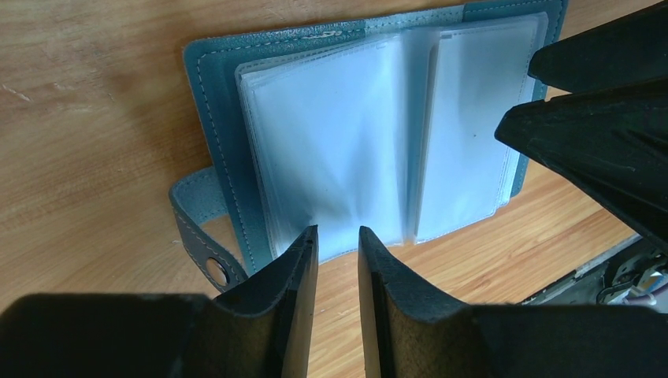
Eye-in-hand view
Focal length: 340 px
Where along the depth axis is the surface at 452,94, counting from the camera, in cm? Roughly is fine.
The surface at 452,94 sits about 13 cm away.
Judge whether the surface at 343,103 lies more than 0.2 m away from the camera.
nope
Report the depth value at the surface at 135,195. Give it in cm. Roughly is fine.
Maybe 12 cm.
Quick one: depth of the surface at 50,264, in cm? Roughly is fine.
12 cm or so.
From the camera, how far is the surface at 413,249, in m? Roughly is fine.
I'd estimate 0.19 m.
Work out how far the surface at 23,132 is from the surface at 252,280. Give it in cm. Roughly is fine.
About 8 cm, straight-line.
